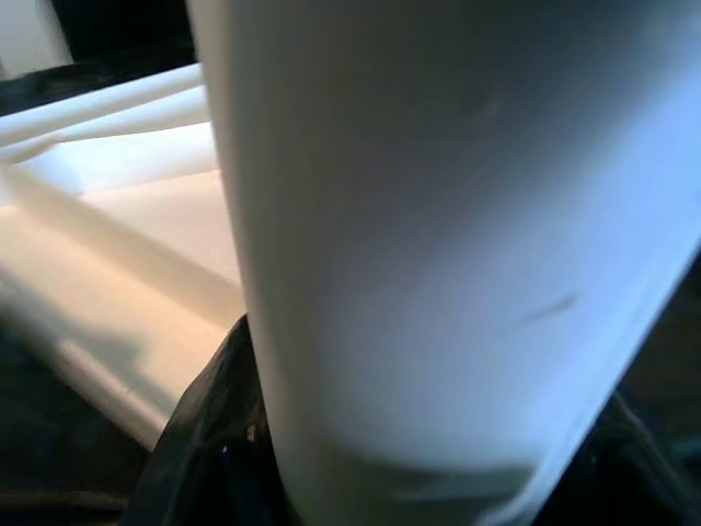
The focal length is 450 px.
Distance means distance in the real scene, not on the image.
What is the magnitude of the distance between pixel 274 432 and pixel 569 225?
47mm

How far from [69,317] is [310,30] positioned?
18.1 cm

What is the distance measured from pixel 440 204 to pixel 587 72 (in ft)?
0.066

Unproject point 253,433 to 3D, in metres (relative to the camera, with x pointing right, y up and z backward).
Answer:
(-0.013, -0.024, -0.060)

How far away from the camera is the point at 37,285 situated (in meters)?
0.197

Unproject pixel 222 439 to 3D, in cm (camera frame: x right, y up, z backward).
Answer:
(-1.7, -2.4, -5.8)

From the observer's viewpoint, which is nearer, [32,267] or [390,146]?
[390,146]

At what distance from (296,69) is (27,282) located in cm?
20.5

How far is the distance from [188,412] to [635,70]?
0.070 metres

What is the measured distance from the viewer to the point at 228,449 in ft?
0.191

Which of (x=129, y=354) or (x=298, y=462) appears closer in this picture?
(x=298, y=462)

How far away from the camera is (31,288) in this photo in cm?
19.5

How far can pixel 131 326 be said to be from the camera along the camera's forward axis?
0.179m

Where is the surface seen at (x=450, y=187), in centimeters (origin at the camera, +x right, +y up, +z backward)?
(1.1, 0.8, -4.9)

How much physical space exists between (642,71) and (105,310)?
0.645ft

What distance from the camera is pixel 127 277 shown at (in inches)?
7.90

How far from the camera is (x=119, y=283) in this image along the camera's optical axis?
0.648 feet

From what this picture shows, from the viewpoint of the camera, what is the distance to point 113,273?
7.96 inches

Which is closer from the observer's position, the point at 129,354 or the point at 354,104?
the point at 354,104

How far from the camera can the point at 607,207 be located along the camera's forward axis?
5.4 cm

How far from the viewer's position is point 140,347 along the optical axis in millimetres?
171
